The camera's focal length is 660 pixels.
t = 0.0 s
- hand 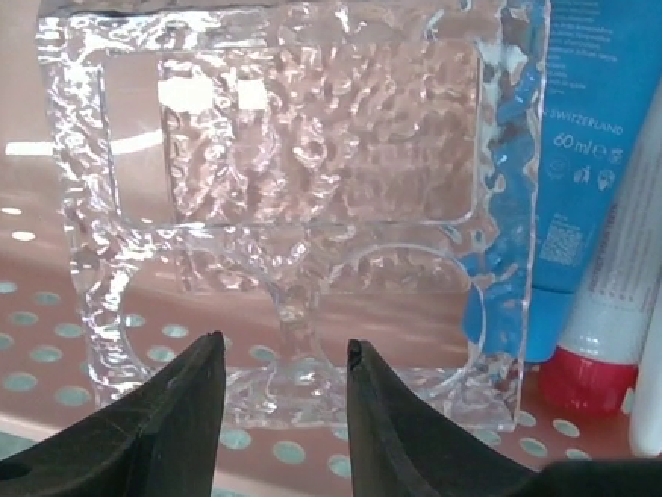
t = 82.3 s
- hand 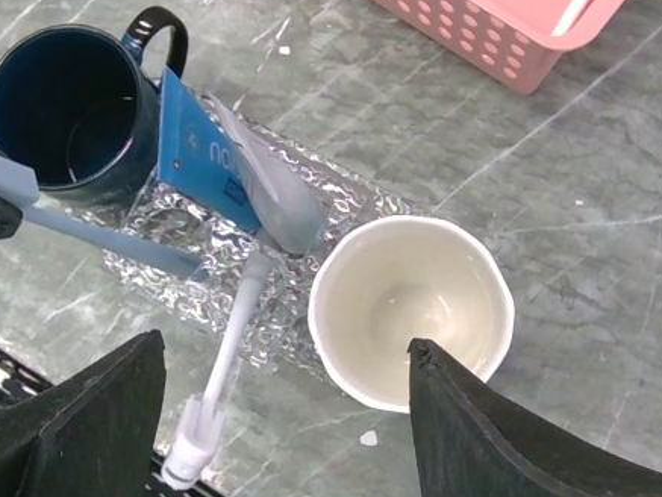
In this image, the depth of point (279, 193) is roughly 25.5 centimetres.
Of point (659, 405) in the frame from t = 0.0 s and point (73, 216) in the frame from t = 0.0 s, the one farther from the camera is point (659, 405) in the frame from t = 0.0 s.
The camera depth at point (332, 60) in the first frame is 13.1 centimetres.
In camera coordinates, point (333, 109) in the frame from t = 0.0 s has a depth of 13.4 centimetres.
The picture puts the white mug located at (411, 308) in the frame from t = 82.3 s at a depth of 33.4 centimetres.
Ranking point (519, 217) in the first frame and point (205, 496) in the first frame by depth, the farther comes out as point (519, 217) in the first frame.
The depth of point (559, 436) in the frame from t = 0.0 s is 21.0 centimetres.
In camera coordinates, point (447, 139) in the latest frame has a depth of 40.0 centimetres.
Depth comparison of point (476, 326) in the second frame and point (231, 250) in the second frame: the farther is point (231, 250) in the second frame.
